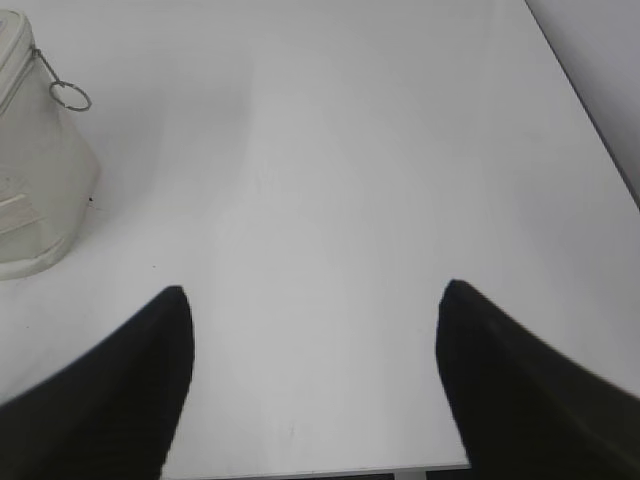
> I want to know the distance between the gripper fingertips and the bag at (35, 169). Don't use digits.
Twenty-eight centimetres
